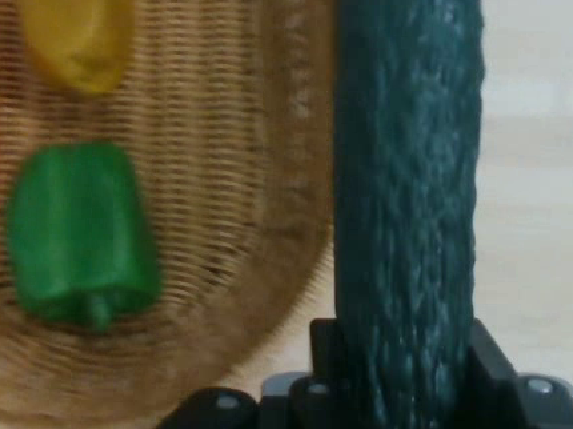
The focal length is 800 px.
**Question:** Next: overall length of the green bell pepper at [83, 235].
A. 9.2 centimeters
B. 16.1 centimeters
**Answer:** A

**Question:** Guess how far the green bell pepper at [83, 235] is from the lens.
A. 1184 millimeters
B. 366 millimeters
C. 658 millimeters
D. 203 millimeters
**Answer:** B

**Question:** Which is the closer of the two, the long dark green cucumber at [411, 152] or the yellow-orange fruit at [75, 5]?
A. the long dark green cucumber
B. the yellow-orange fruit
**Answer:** A

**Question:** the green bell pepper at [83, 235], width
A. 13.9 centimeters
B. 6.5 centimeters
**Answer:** B

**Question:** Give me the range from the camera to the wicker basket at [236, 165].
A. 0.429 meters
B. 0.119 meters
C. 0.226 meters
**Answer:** A

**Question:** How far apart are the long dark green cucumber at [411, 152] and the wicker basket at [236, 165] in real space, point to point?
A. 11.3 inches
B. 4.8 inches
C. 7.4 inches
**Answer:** A

